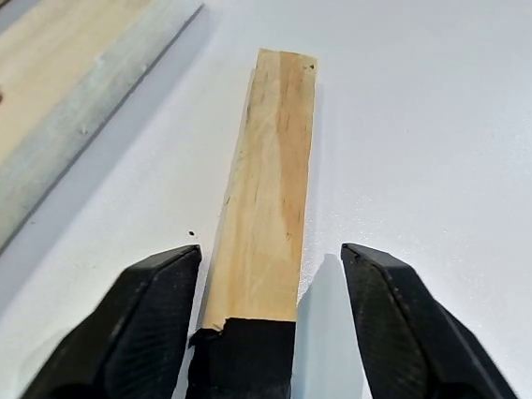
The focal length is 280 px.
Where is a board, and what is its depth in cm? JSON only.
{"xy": [254, 281], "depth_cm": 8.8}
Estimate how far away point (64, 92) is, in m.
0.11
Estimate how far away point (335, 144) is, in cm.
13.9
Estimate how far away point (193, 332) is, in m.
0.10
